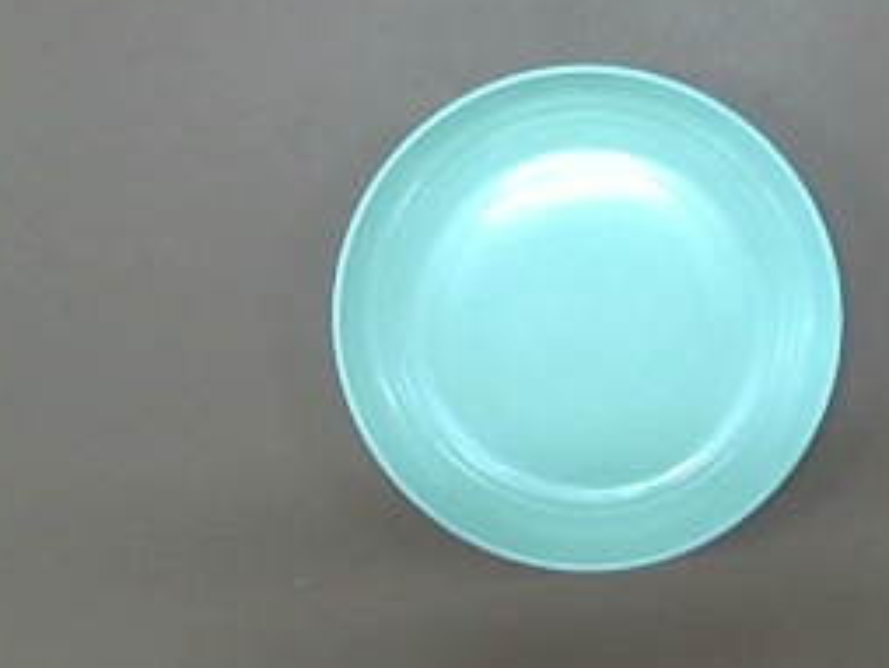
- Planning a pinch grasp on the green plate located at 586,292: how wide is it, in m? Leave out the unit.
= 0.198
